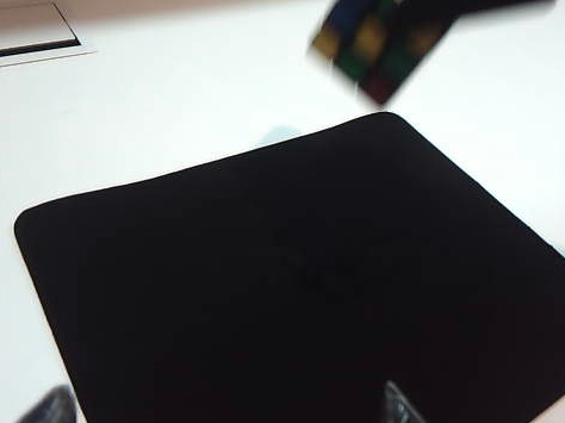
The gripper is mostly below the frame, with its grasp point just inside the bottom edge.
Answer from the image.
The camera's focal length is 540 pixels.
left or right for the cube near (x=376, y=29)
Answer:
right
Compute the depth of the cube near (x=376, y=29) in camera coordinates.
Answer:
11 inches
